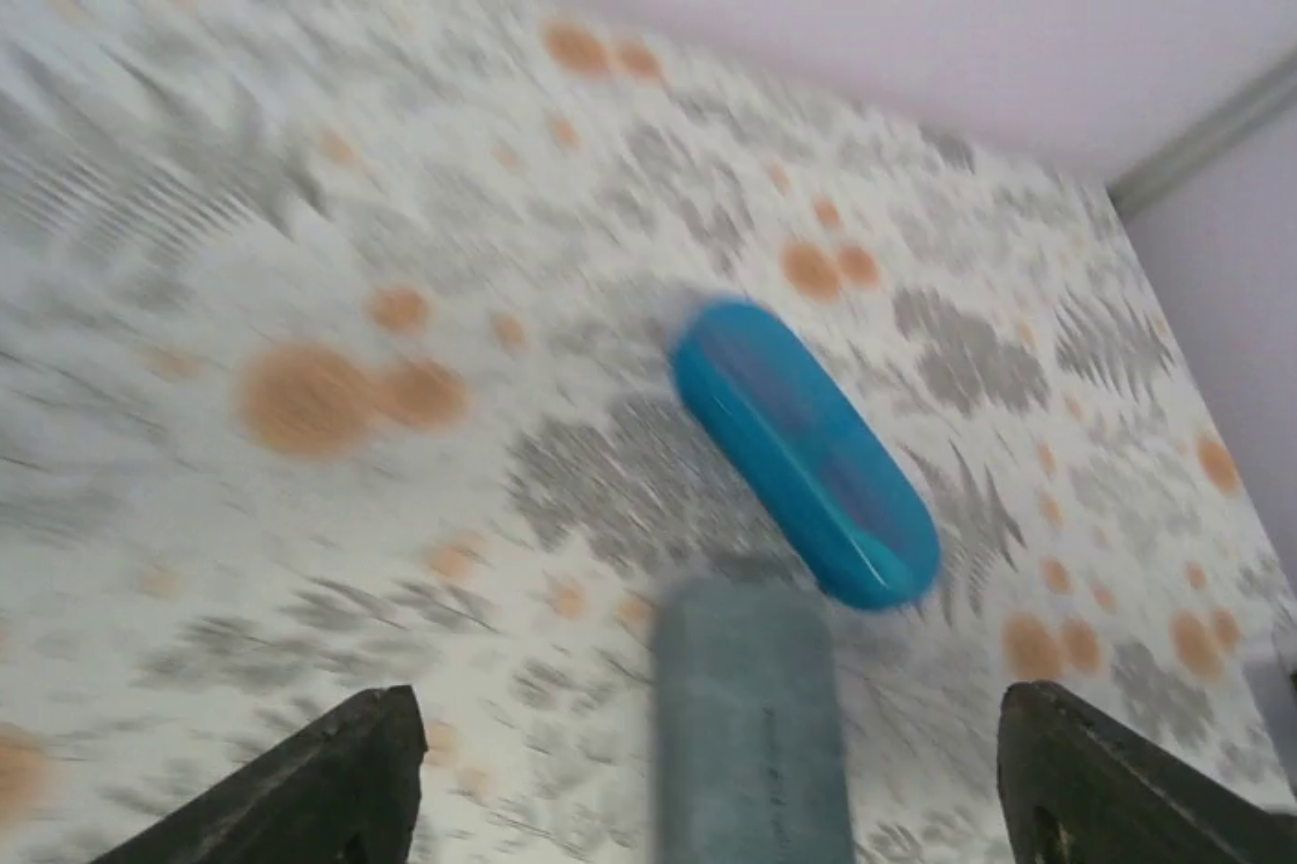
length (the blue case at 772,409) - 15.5 centimeters
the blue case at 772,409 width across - 6.0 centimeters
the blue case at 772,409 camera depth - 34.9 centimeters
